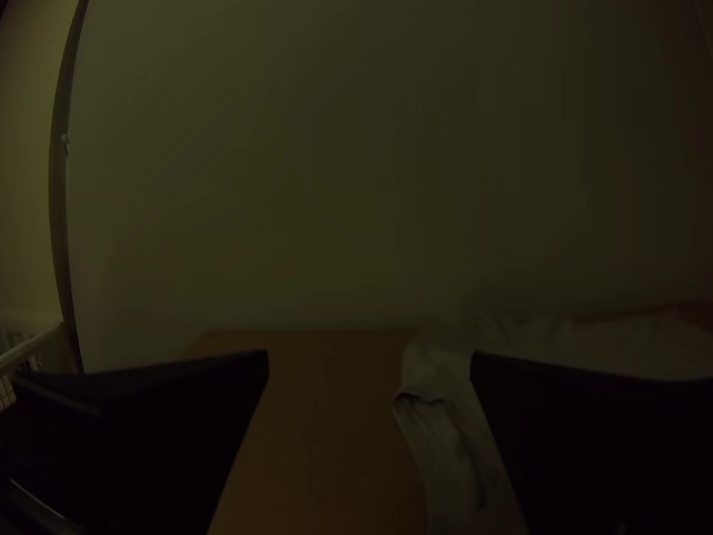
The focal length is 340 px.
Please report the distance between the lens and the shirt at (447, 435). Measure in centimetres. 28.0
